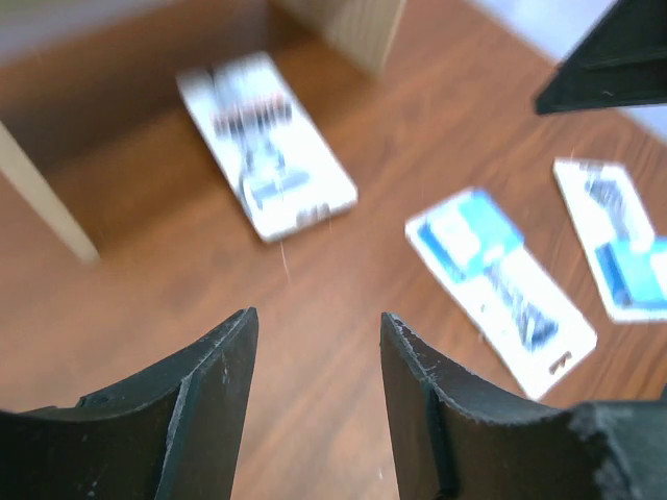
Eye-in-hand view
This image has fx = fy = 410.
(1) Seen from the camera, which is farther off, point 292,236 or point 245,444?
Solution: point 292,236
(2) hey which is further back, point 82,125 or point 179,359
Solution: point 82,125
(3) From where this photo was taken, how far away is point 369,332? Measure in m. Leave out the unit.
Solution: 0.356
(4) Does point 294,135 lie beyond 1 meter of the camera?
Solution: No
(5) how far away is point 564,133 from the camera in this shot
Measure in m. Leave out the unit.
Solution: 0.526
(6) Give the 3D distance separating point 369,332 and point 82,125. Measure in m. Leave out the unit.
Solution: 0.342
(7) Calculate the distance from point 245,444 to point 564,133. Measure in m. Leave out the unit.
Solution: 0.522
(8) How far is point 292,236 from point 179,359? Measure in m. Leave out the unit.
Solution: 0.292
